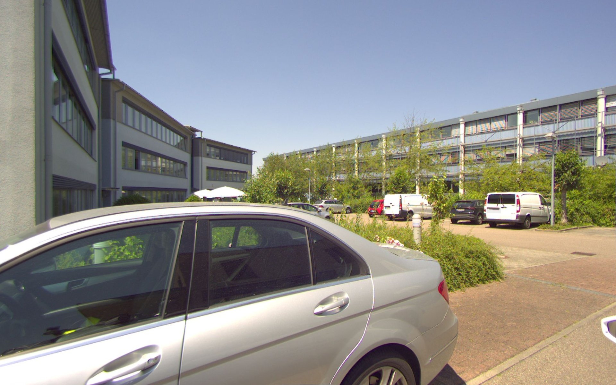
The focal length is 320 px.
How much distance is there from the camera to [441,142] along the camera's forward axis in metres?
38.4

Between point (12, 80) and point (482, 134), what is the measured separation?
37591 mm

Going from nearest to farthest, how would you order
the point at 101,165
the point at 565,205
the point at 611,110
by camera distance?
the point at 565,205
the point at 101,165
the point at 611,110

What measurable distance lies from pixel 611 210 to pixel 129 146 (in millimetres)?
31882

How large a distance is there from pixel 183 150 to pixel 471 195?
106 feet

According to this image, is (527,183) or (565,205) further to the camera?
(527,183)

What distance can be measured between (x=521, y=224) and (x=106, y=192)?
2556 cm

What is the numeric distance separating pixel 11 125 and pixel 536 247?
45.0 ft

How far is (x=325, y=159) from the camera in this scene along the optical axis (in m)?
45.5

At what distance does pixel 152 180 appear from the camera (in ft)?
96.4

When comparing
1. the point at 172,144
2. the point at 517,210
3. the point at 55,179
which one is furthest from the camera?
the point at 172,144

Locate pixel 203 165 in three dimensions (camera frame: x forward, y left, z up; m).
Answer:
(45.58, 15.47, 4.07)

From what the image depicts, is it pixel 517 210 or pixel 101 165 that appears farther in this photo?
pixel 101 165

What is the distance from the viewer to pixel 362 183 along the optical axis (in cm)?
4428

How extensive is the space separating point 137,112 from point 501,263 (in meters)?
28.0

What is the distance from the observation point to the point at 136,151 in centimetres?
2643

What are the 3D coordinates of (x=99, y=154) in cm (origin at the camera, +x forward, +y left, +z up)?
(2148, 1435, 265)

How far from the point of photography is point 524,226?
1619 cm

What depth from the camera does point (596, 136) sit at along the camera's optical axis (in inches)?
1022

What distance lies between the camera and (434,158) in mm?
39264

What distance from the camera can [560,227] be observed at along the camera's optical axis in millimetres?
15013

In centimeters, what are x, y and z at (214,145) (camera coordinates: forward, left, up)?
(4822, 1464, 728)

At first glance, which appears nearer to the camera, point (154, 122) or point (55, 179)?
point (55, 179)
